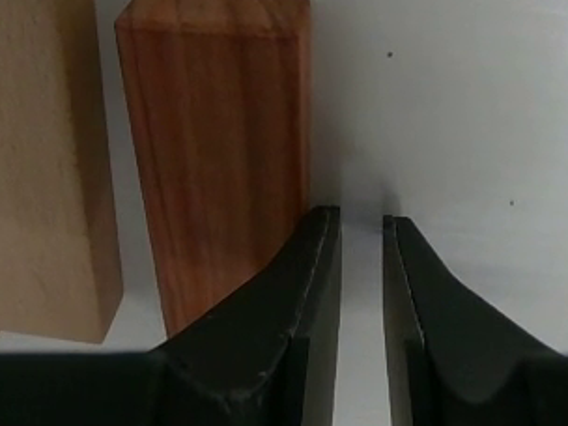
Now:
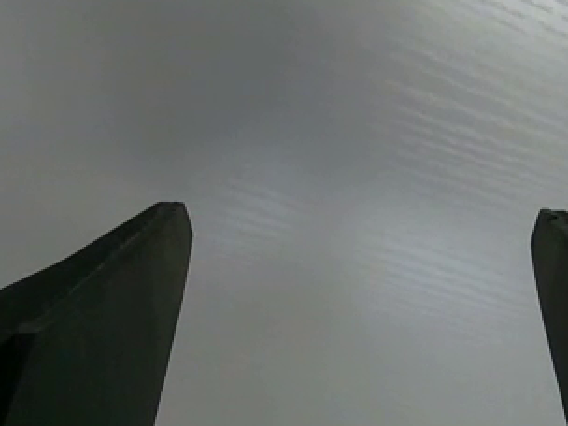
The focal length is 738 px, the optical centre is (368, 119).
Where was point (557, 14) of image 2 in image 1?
out of view
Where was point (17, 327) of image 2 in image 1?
on the gripper
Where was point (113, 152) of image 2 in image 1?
hidden
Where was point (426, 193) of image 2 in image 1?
out of view
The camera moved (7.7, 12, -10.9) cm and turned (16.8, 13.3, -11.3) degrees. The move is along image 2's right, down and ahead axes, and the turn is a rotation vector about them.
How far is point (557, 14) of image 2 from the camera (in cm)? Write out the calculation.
Match in image 1: out of view, so can't triangulate
Depth ≈ 26.3 cm
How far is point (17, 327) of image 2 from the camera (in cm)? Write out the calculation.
Match in image 1: it moves with the camera, so can't triangulate
Depth ≈ 8.4 cm
